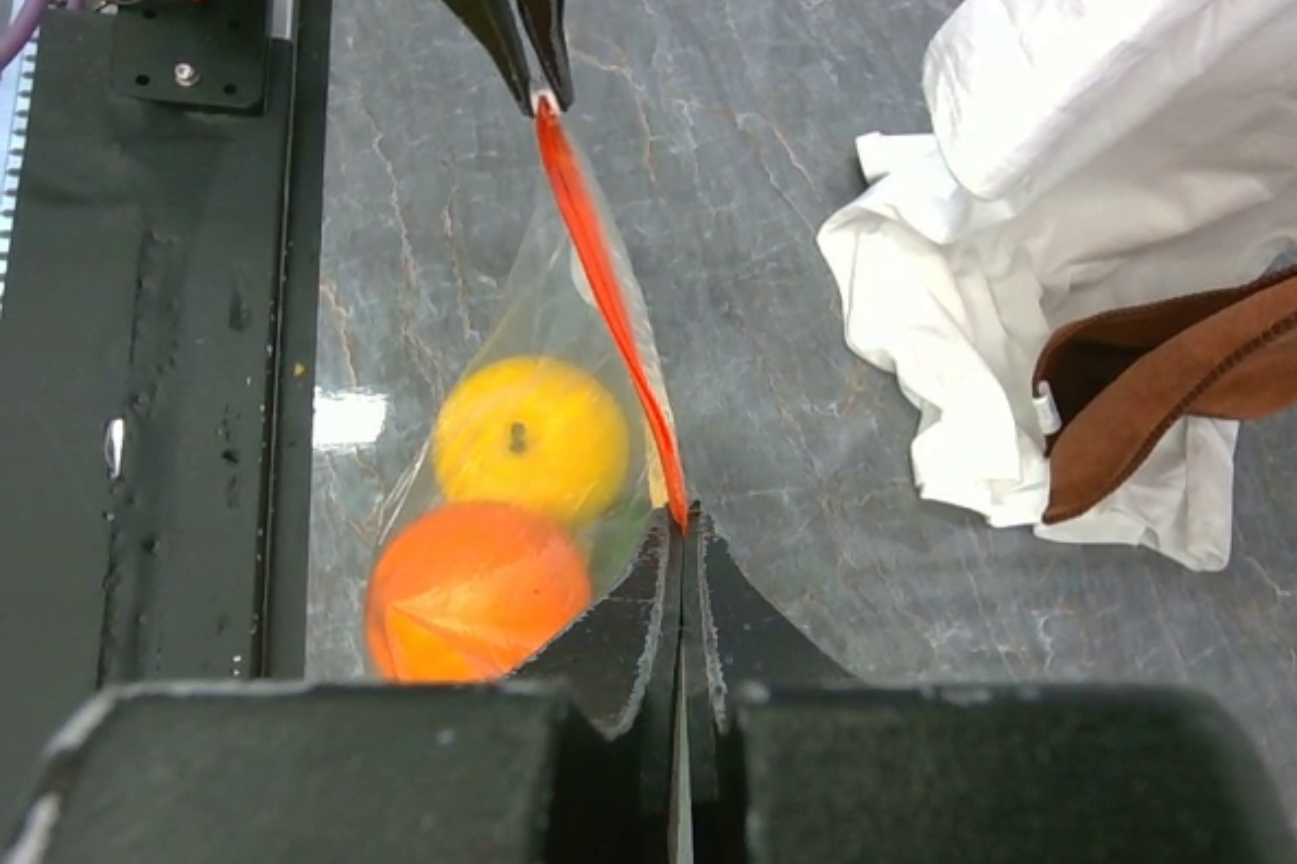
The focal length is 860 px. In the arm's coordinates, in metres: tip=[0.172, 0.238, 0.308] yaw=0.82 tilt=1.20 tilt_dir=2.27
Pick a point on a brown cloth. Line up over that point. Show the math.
Brown cloth: at (1241, 353)
Where the gripper would land: (512, 645)
Offset right in the image: about 0.250 m
Offset up in the image: about 0.100 m
Image right, in the arm's axes = (cos(yaw), sin(yaw)) = (cos(0.82), sin(0.82)) = (0.682, 0.731)
Image up, in the arm's axes = (-sin(yaw), cos(yaw)) = (-0.731, 0.682)
Move = offset right * image right + offset up * image up = 0.250 * (0.682, 0.731) + 0.100 * (-0.731, 0.682) = (0.097, 0.251) m
Target = tip + move = (0.172, 0.238) + (0.097, 0.251) = (0.269, 0.489) m
Length of the move = sqrt(0.097^2 + 0.251^2) = 0.269 m
Lined up before moving (within 0.02 m)? 0.269 >= 0.02, so no
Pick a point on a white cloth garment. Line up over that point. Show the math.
White cloth garment: at (1164, 92)
Where the gripper would land: (512, 645)
Offset right in the image: about 0.232 m
Offset up in the image: about 0.212 m
Image right, in the arm's axes = (cos(yaw), sin(yaw)) = (cos(0.82), sin(0.82)) = (0.682, 0.731)
Image up, in the arm's axes = (-sin(yaw), cos(yaw)) = (-0.731, 0.682)
Move = offset right * image right + offset up * image up = 0.232 * (0.682, 0.731) + 0.212 * (-0.731, 0.682) = (0.003, 0.314) m
Target = tip + move = (0.172, 0.238) + (0.003, 0.314) = (0.175, 0.552) m
Length of the move = sqrt(0.003^2 + 0.314^2) = 0.314 m
Lined up before moving (within 0.02 m)? 0.314 >= 0.02, so no
